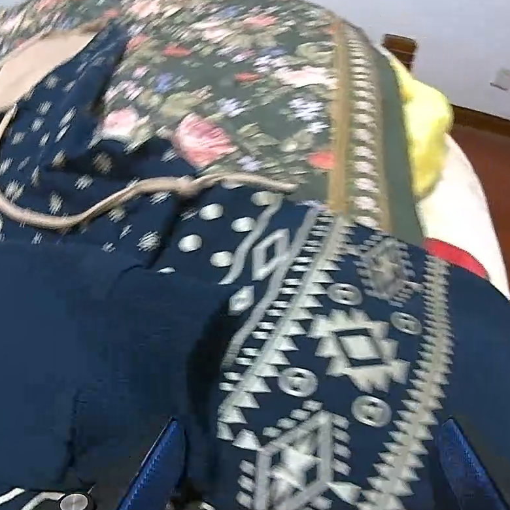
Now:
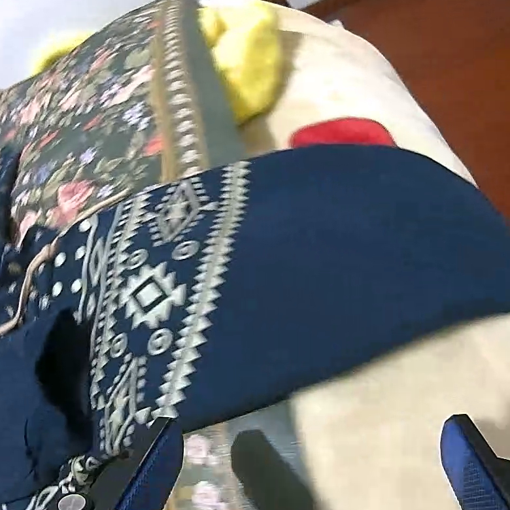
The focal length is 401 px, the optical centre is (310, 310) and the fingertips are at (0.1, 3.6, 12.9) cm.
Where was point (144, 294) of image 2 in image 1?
[352, 343]
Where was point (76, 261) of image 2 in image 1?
[233, 231]
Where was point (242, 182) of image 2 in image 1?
[442, 280]
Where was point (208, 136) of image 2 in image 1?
[389, 198]
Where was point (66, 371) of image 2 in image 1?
[208, 371]
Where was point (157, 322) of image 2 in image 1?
[369, 386]
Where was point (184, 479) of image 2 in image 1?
out of view
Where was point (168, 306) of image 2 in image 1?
[385, 376]
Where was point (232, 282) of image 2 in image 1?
[453, 388]
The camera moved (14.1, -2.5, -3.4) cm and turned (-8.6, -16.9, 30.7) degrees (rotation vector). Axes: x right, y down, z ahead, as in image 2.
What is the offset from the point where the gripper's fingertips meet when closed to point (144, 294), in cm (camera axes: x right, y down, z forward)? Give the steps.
Same point in image 1: (352, 343)
Lens distortion: large, but it has little effect on this depth
Corrected for the turn = (352, 343) rotated by (8.6, 16.9, -30.7) degrees = (470, 224)
Shift in x = 470 − 144 = 326 px
Pixels from centre = 470 − 310 = 160 px
Depth = (focal length × move right − pixels from centre × move ahead) ÷ shift = (401 × 14.1 − 160 × (-3.4)) ÷ 326 = (5654.1 − (-544)) ÷ 326 = 6198.1 ÷ 326 = 19.0 cm
Right of the camera ≈ -8.4 cm
Down from the camera ≈ -0.8 cm
Offset = (right, down, depth) − fingertips = (-8.4, -0.8, 19.0) − (0.1, 3.6, 12.9) = (-8.5, -4.4, 6.1) cm
If I closed now, would that point be between the fingertips? no
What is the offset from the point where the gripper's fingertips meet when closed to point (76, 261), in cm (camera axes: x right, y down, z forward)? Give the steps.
Same point in image 1: (233, 231)
Lens distortion: too large to triangulate
Depth ≈ 21.8 cm
Right of the camera ≈ -14.6 cm
Down from the camera ≈ -3.1 cm
Offset = (right, down, depth) − fingertips = (-14.6, -3.1, 21.8) − (0.1, 3.6, 12.9) = (-14.7, -6.7, 8.9) cm
If I closed now, would that point be between the fingertips? no
